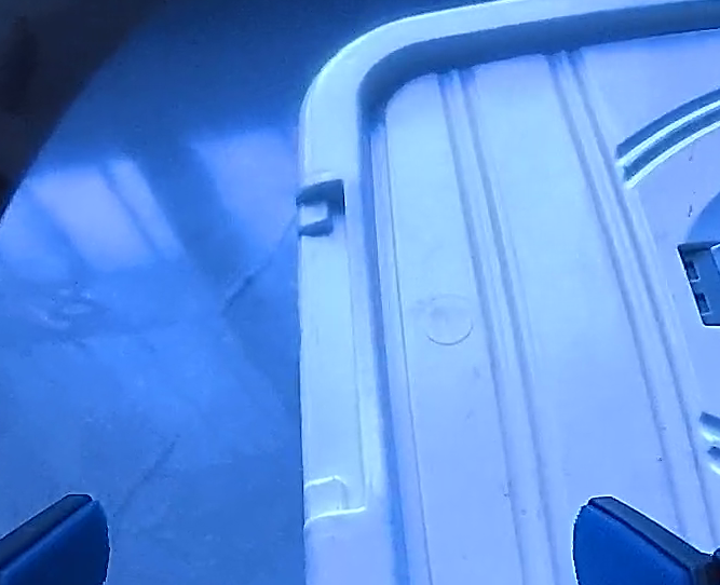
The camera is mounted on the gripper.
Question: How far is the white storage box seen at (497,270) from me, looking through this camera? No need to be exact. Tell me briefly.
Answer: About 196 mm.

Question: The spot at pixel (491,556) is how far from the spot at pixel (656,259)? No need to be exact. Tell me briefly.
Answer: Best guess: 83 mm.

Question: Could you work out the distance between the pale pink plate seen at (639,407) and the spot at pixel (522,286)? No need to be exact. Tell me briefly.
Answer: This image doesn't seem to have a pale pink plate in it.

